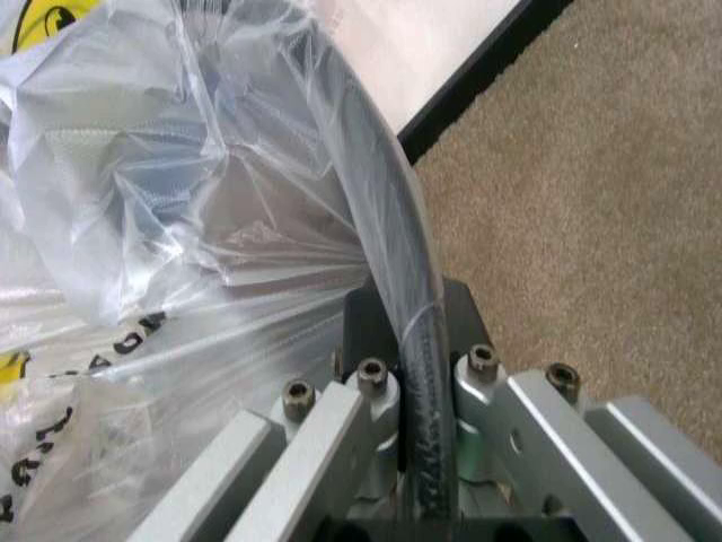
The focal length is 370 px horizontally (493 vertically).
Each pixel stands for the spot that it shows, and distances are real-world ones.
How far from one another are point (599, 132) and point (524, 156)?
0.076 meters

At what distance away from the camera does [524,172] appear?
426 millimetres

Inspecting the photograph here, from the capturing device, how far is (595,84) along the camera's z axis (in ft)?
1.310

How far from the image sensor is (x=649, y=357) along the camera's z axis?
31.5 centimetres

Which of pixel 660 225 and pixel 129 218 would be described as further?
pixel 660 225

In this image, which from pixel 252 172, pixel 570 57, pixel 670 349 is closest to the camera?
pixel 252 172

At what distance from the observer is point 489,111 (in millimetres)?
467

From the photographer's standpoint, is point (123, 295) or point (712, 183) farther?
point (712, 183)

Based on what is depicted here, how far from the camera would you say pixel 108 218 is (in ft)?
0.450

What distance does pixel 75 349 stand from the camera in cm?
13.8

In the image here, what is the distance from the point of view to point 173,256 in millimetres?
132

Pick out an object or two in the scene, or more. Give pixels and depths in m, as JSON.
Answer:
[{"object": "bag", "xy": [169, 226], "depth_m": 0.132}]

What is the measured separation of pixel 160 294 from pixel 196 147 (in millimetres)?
42

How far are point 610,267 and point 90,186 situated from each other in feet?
1.336

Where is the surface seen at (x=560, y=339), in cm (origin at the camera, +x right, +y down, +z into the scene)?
(20.3, 4.9, 36.4)

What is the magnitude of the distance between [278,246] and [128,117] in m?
0.066

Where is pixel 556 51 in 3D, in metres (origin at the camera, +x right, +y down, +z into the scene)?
(0.239, -0.200, 0.432)

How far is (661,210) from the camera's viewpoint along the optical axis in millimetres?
336
